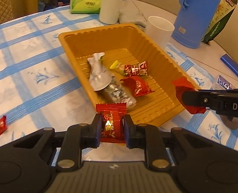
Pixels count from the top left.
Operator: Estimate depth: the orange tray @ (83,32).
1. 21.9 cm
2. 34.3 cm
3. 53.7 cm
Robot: 2
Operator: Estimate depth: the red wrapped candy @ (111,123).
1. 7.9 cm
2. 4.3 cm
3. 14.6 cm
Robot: 3
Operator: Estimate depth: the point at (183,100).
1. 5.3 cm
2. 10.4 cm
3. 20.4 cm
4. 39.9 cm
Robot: 3
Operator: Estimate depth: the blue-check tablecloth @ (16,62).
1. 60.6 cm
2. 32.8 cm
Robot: 2
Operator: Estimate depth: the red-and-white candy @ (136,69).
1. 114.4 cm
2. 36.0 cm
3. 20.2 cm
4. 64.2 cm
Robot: 2
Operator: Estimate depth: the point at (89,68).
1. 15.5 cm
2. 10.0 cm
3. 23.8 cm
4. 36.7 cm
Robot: 4
